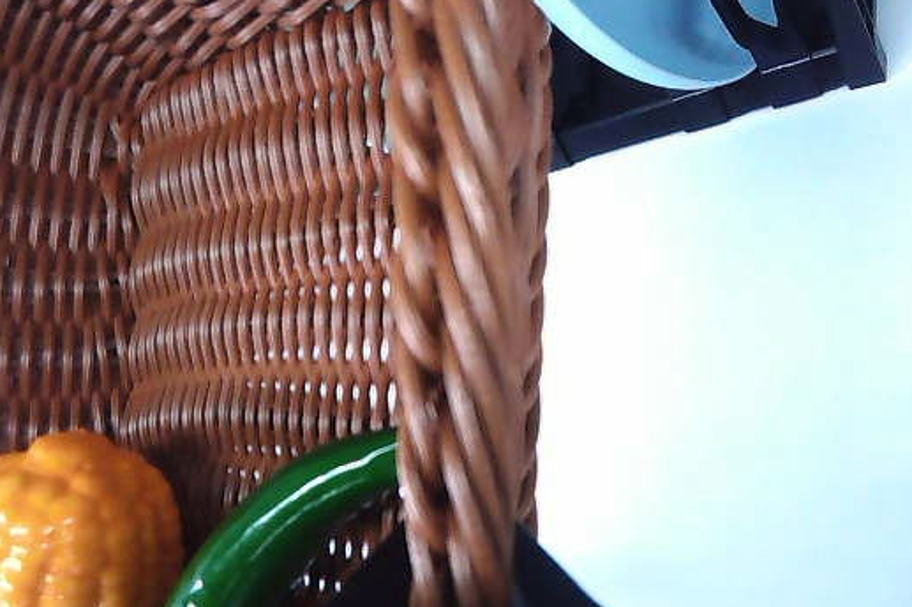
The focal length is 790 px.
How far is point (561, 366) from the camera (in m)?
0.434
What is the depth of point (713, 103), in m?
0.425
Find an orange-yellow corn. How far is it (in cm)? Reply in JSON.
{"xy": [59, 560], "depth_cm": 17.3}
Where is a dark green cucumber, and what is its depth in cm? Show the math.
Location: (260, 553)
Edge pixels: (227, 519), (295, 578)
Span in pixels = √((295 − 227)² + (578 − 519)²) = 90 px
Physical span ≈ 1.7 cm
Depth = focal length × physical span ÷ span in pixels = 790 × 1.7 ÷ 90 = 14.9 cm
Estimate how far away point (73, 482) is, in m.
0.182
